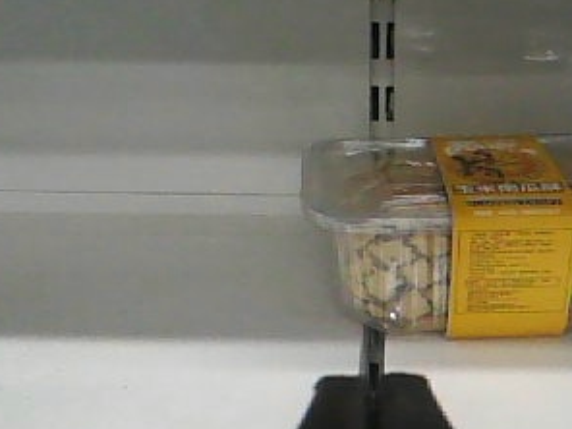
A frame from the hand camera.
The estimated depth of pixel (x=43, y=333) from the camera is 62.0 centimeters.
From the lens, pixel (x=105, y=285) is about 68.1 centimeters away.
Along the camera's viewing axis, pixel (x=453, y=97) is 72.6 centimeters out.
